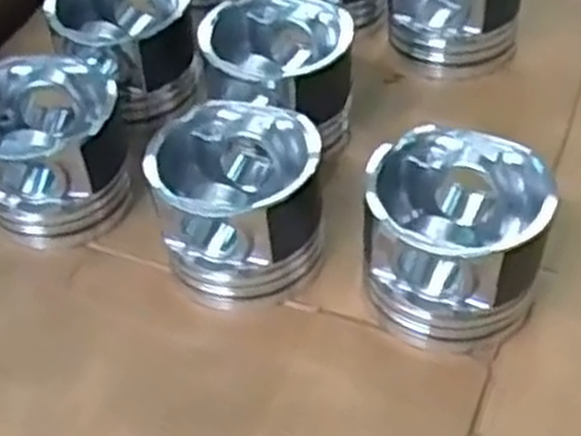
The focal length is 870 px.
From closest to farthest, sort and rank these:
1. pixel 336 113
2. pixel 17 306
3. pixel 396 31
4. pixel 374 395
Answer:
pixel 374 395 < pixel 17 306 < pixel 336 113 < pixel 396 31

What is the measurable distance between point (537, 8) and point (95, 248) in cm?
48.2

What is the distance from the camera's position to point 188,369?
1.853 feet

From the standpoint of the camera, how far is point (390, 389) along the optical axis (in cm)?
53.7

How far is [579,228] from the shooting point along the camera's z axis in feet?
2.090

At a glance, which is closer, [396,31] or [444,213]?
[444,213]

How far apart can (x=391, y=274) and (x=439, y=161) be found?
0.273 ft

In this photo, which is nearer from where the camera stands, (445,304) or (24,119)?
(445,304)

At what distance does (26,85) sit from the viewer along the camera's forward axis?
2.162ft

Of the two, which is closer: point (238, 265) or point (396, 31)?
point (238, 265)

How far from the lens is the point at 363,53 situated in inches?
30.83

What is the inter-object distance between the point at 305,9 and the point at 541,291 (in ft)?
0.945

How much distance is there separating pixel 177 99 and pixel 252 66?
0.112m

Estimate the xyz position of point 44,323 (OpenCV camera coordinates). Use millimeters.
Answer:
(-170, 72, 595)

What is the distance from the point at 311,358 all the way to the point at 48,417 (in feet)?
0.556

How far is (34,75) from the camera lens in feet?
2.155

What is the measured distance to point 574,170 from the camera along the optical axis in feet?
2.223

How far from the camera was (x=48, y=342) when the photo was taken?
0.584m

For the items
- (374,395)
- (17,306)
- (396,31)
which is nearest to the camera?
(374,395)

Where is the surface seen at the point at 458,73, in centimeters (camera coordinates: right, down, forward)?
(14.8, -12.7, 77.2)

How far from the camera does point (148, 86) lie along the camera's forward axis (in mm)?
703

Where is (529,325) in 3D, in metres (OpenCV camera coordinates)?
(0.159, 0.071, 0.579)

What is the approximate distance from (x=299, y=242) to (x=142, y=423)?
6.18 inches
